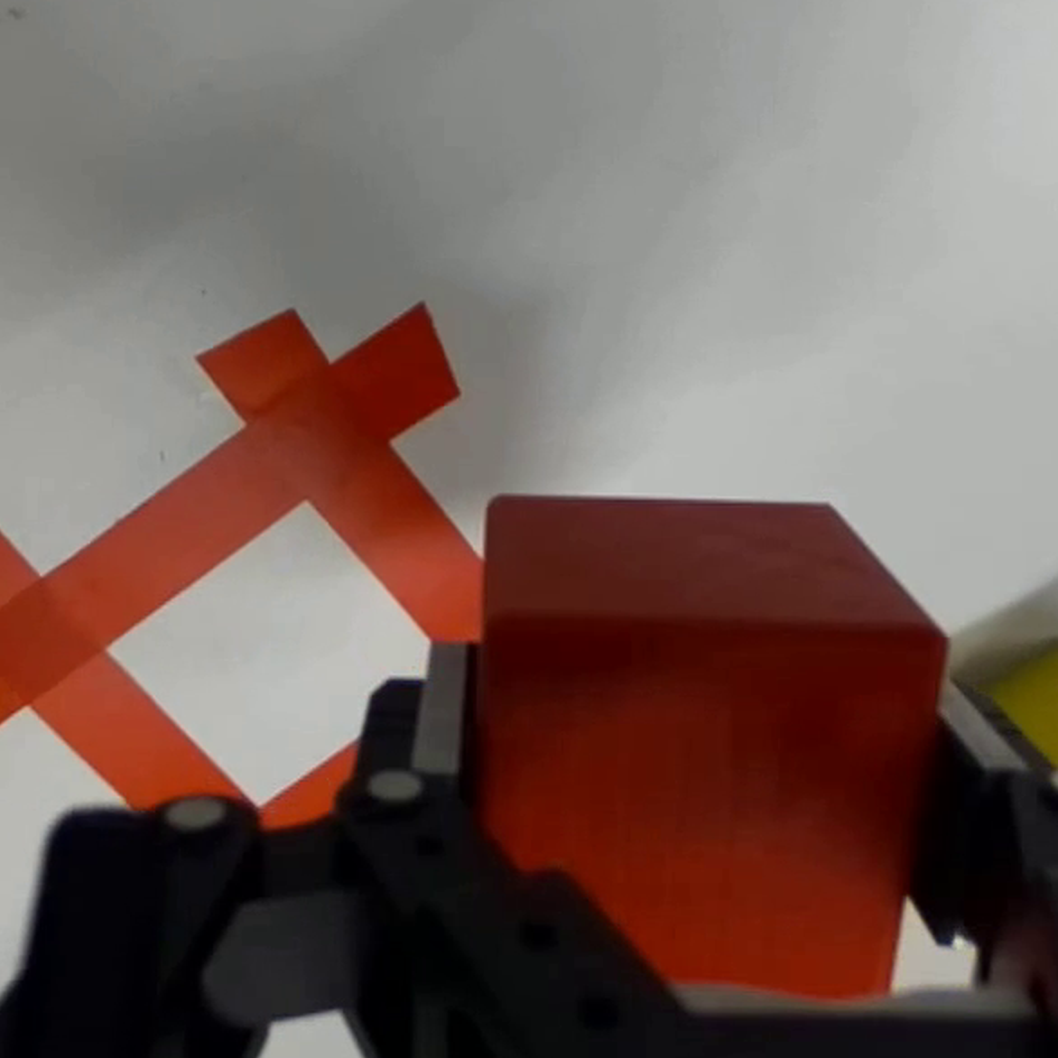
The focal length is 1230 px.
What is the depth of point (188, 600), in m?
0.228
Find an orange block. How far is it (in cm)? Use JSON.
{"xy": [712, 649], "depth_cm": 13.5}
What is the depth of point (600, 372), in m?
0.228
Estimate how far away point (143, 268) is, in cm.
20.1
